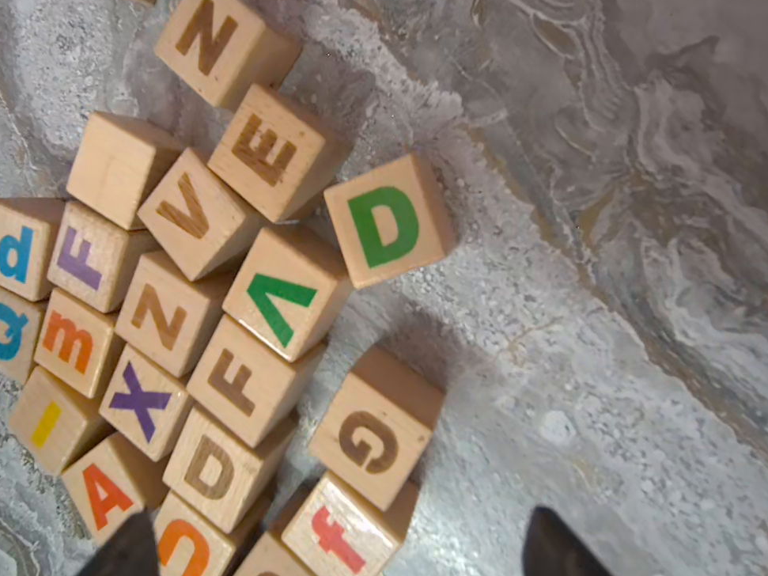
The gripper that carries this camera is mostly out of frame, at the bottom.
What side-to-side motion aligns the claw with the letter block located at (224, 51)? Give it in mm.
Left by 35 mm.
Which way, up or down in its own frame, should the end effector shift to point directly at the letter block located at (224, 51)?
Up.
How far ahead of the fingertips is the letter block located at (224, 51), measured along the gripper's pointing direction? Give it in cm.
~10.9 cm.
